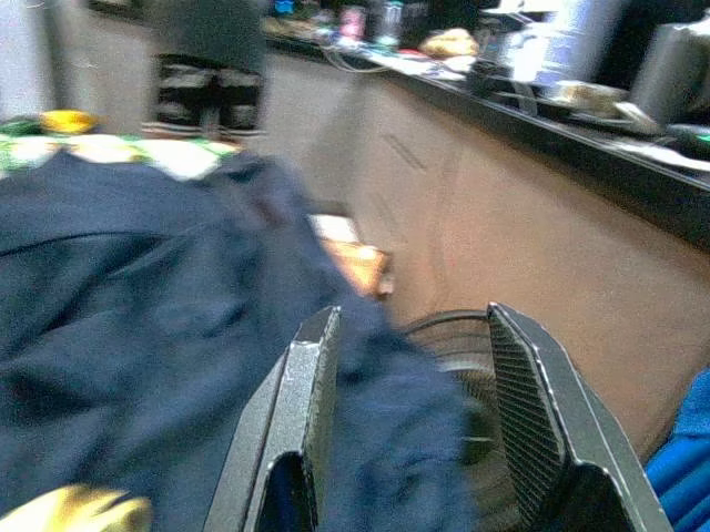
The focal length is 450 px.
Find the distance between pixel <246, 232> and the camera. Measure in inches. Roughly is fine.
12 inches
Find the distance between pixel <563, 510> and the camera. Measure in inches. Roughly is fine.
3 inches
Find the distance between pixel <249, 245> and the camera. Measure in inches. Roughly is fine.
12 inches
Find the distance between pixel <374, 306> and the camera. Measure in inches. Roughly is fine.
12 inches
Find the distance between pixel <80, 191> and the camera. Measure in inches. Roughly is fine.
11 inches
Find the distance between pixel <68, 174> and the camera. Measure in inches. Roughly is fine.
11 inches
